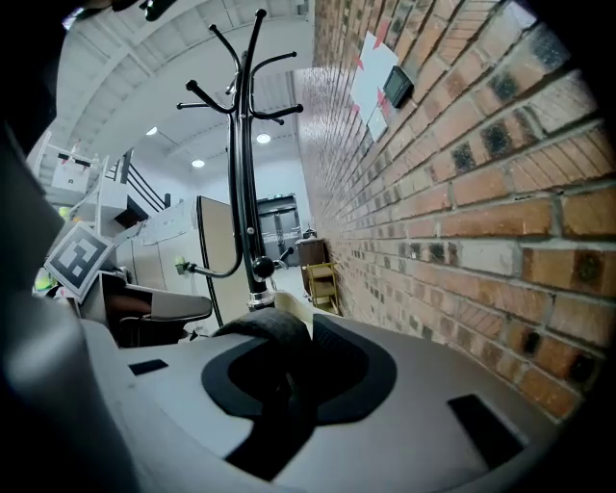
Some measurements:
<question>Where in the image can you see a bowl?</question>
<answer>No bowl in view, so I can't say.</answer>
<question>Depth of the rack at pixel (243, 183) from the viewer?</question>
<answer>22.5 cm</answer>
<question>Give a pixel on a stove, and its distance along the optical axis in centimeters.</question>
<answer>I can't spot any stove.</answer>
